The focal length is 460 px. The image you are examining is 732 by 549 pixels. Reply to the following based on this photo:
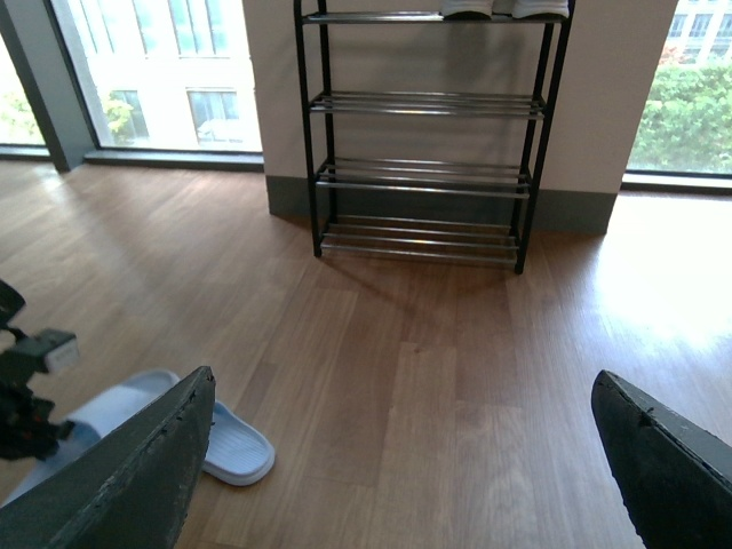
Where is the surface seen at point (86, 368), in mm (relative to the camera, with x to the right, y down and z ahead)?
(-500, 160, 808)

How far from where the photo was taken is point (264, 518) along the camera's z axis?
589 millimetres

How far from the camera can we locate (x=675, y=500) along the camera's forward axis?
75 millimetres

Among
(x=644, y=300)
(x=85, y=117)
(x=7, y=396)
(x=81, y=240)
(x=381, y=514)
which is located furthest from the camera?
(x=85, y=117)

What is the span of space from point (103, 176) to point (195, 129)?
1.262 feet

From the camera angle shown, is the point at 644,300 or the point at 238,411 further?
the point at 644,300

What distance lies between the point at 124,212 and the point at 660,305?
142.6 cm

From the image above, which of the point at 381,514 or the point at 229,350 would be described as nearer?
the point at 381,514

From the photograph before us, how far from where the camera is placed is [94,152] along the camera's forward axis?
69.46 inches

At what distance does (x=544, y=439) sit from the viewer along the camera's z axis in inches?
26.67

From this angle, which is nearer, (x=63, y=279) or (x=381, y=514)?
(x=381, y=514)

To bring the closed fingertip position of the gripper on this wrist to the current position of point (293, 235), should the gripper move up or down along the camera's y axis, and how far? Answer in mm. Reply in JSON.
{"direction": "up", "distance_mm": 143}

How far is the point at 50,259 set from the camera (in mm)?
1118

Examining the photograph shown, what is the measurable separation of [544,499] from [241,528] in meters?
0.399

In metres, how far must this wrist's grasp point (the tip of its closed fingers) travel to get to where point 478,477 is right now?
0.606

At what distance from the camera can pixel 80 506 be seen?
0.060m

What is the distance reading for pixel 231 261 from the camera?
111.2 centimetres

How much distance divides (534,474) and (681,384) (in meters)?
0.340

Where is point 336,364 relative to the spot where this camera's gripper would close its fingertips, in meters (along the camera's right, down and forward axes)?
(-0.060, 0.129, 0.719)

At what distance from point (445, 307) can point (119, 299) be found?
70.3 centimetres

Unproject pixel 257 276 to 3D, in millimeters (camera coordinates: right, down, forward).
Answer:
(-251, -8, 1058)

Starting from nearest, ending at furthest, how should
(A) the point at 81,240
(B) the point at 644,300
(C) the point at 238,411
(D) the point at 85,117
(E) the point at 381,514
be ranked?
1. (E) the point at 381,514
2. (C) the point at 238,411
3. (B) the point at 644,300
4. (A) the point at 81,240
5. (D) the point at 85,117

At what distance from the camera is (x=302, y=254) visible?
1146mm

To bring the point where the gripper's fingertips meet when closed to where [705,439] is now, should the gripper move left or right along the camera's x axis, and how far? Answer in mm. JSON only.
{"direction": "right", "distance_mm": 49}

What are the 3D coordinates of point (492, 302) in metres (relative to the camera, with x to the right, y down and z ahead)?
(0.269, 0.049, 0.971)

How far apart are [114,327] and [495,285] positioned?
80.7 centimetres

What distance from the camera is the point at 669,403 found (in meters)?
0.732
